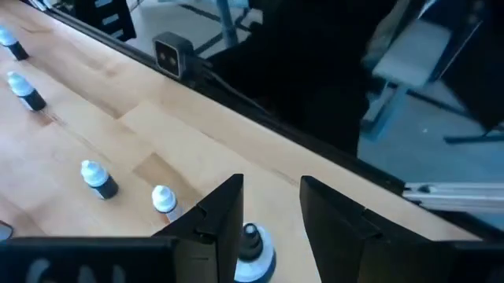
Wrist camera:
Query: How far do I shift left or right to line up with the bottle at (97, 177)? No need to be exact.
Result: To be in line with the bottle at (97, 177), the fingertips should slide 6 inches to the left.
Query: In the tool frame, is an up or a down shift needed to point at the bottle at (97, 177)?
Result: In the end effector's frame, pointing straight at the bottle at (97, 177) requires the gripper to move down.
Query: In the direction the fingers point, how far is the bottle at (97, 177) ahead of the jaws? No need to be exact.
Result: The gripper's remaining advance to be level with the bottle at (97, 177) is 4 inches.
